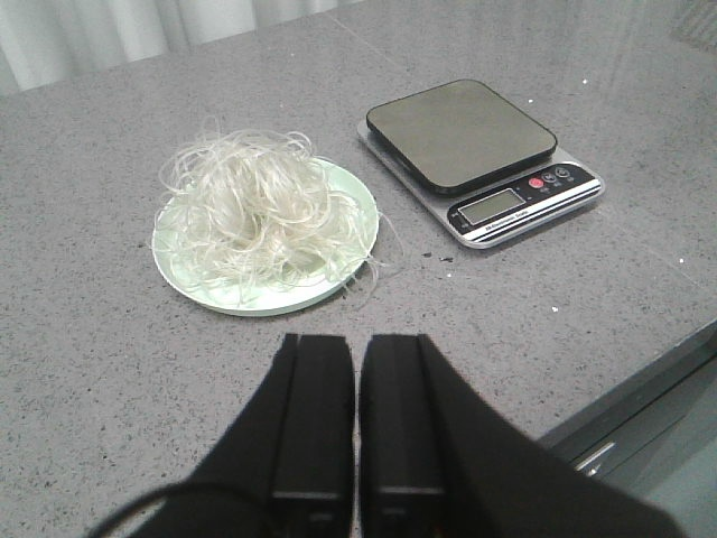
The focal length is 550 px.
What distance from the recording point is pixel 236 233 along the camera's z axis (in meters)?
0.400

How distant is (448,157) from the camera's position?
47.9cm

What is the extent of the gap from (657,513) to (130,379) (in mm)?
370

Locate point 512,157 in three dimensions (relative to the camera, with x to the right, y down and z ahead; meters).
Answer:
(0.132, -0.075, 0.476)

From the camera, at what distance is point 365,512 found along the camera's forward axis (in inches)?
3.08

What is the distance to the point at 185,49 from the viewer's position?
0.722m

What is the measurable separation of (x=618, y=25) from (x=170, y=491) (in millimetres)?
819

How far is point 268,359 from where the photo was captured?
38.1 cm

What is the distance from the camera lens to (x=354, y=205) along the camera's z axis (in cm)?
46.5

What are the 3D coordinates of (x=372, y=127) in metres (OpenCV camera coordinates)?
(0.012, -0.110, 0.517)

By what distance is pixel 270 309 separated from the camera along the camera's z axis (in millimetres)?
390

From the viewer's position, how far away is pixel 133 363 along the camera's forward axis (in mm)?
383

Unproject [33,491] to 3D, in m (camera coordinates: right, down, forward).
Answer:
(-0.191, 0.145, 0.324)

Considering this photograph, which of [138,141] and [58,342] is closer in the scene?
[58,342]

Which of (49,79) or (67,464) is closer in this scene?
(67,464)

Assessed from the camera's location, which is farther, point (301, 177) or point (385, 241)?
point (385, 241)

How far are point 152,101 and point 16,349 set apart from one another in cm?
33.7

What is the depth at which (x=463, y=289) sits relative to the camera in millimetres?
420

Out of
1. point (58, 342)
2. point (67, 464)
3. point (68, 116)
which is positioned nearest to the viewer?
point (67, 464)

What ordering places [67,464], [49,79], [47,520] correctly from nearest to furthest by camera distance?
[47,520] < [67,464] < [49,79]

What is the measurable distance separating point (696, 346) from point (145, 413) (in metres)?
0.384

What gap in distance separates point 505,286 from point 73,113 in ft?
1.663

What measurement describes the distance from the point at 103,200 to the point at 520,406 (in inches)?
15.76
